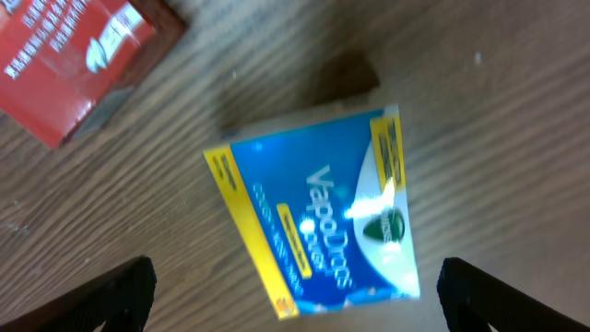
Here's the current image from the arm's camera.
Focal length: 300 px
> how far away is point (52, 211) from the camera in this shot
0.173 metres
> For this image, is point (141, 252) less than 0.1 metres away from the camera? Reply YES or NO.
NO
> Quick check: how far is point (368, 124) from point (52, 211)?
0.185 metres
> Which of these is closer to the viewer: point (324, 24) or point (147, 132)?
Point (324, 24)
> What's the camera's distance to point (67, 302)?
0.065 metres
> What is the depth value of point (368, 124)?
0.114 metres
